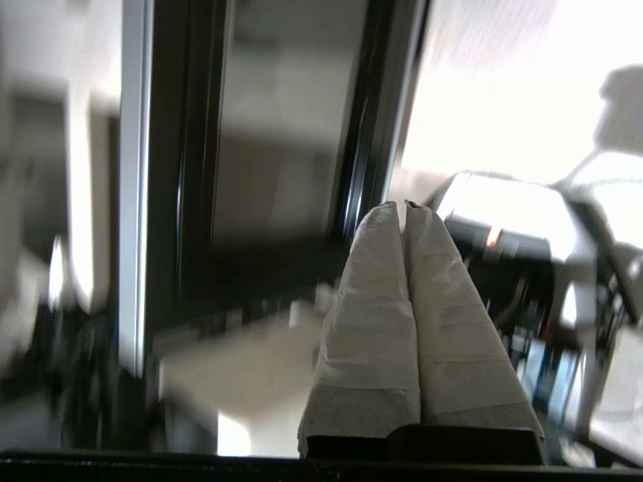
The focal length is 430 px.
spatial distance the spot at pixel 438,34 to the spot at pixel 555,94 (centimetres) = 13
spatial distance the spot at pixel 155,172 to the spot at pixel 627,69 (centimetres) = 36
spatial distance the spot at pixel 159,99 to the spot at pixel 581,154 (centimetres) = 33
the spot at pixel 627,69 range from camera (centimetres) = 32
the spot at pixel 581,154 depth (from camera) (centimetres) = 35
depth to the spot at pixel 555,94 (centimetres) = 36
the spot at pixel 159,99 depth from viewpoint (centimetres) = 26
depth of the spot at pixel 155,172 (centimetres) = 27
